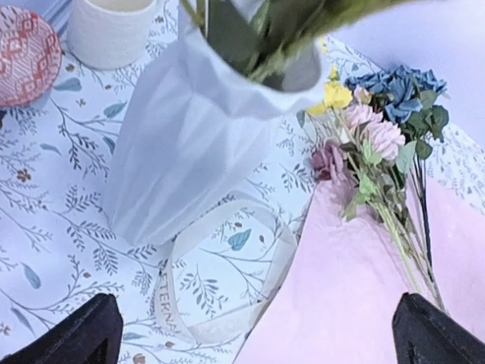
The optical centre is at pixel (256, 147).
**Question:** What is the position of the green leaf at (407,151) in centimeters, measured from the camera along the axes x right, y down, z forward?
**Answer:** [22.9, 0.8, 47.4]

**Question:** What translation, in centimeters, carries the fingertip point onto the vase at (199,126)? Express it along the camera axes: x right, y down, z forward.
**Answer:** [-2.4, -6.0, 4.3]

**Question:** Relative to the point where the closed fingertips meet, find the position of the cream mug along the camera axes x right, y down, z forward. Give the answer in centimeters.
**Answer:** [-15.3, -17.3, 21.9]

